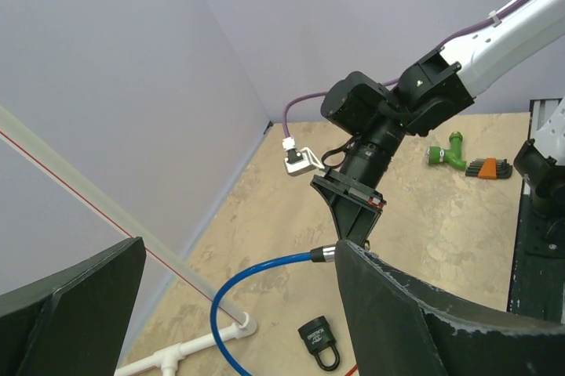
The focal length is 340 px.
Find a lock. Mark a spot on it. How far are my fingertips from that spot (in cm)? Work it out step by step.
Where the fingertips would meet: at (238, 246), depth ≈ 14.8 cm
Lock: at (314, 332), depth ≈ 60.7 cm
Ahead = object depth − fingertip depth = 60.7 − 14.8 = 45.9 cm
Right of the fingertips ≈ 11.3 cm
Down from the fingertips ≈ 23.2 cm
Straight-line distance = √(ahead² + right² + down²) = √(45.9² + 11.3² + 23.2²) = 52.7 cm
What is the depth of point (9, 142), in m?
0.345
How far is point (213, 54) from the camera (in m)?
0.972
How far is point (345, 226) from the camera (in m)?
0.459
